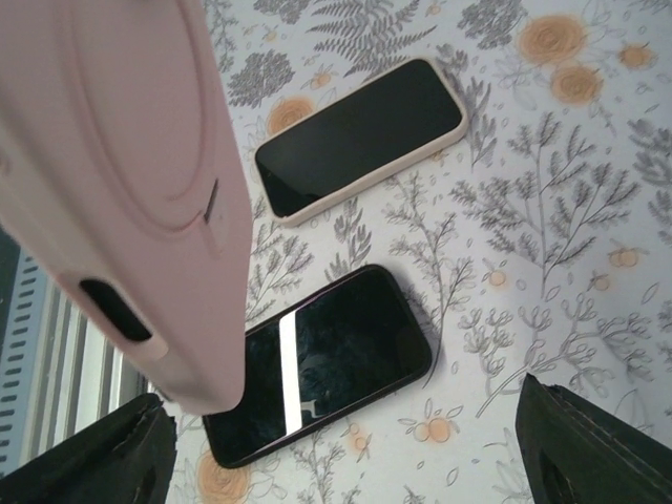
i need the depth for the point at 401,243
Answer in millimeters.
294 millimeters
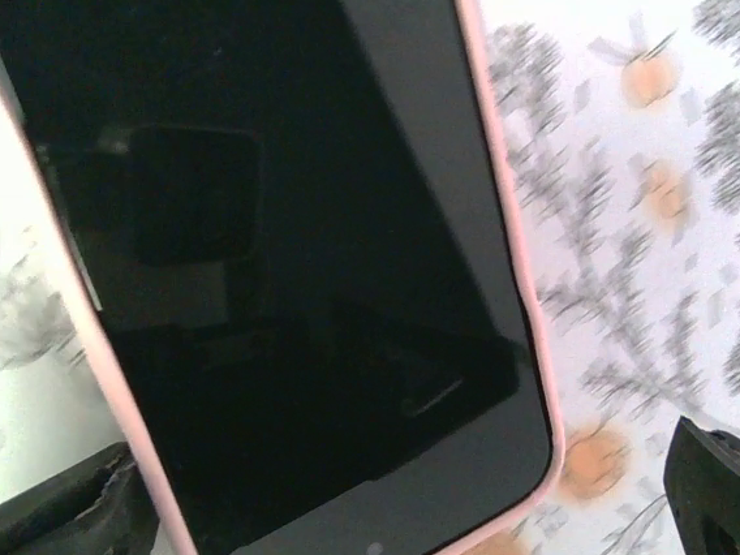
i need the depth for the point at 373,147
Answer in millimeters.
105 millimeters
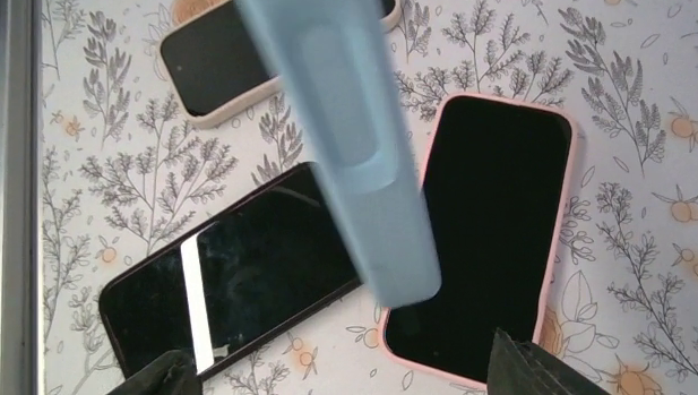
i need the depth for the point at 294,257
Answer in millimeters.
262 millimeters
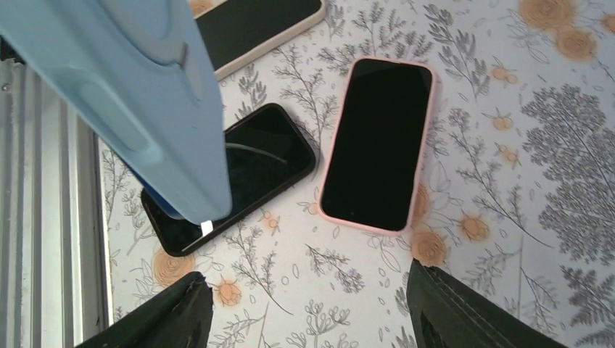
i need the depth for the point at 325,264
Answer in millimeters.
251 millimeters
